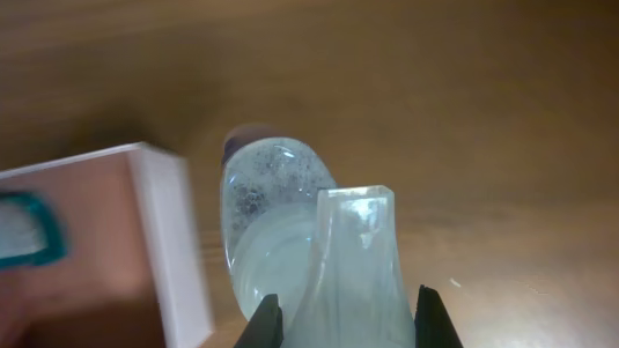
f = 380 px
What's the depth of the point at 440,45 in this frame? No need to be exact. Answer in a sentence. The camera is 41 cm from the point at 440,45.
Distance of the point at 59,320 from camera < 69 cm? yes
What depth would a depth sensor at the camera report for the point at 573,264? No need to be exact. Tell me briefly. Maybe 38 cm.
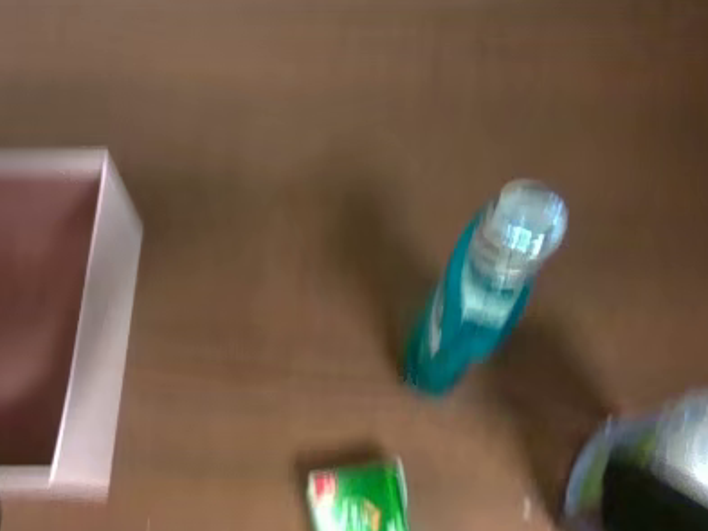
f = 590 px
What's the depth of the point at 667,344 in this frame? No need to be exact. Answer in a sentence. The camera is 43 cm from the point at 667,344.
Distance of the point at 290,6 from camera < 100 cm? yes
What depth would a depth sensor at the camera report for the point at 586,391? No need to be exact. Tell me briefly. Maybe 41 cm.
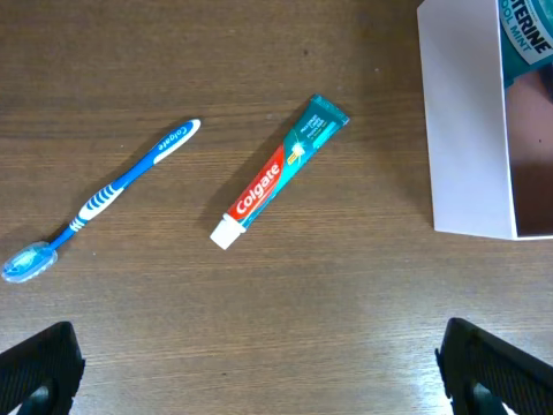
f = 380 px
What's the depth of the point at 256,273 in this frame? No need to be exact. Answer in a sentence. The camera is 31 cm from the point at 256,273.
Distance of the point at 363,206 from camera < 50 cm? yes
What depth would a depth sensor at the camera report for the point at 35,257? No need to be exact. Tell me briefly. Maybe 27 cm.
